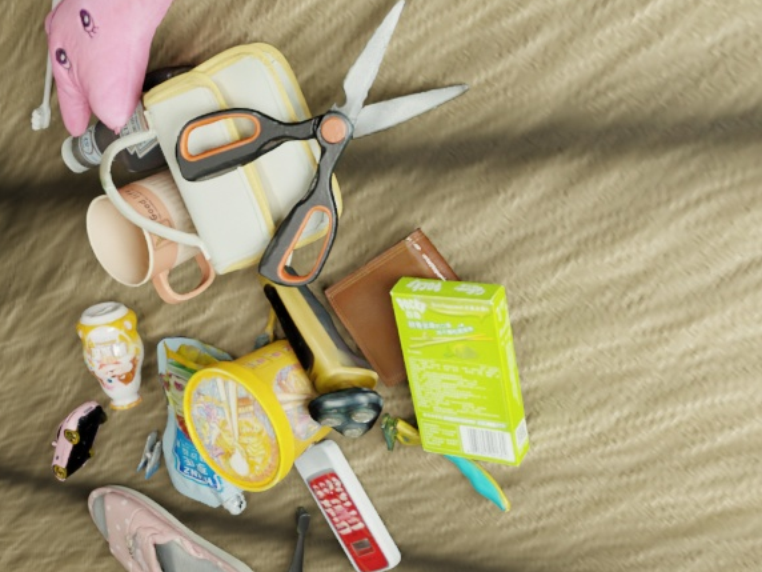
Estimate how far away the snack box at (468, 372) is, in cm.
94.8
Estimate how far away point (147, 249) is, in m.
1.050
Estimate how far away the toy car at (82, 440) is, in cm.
141.0
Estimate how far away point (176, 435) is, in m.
1.227
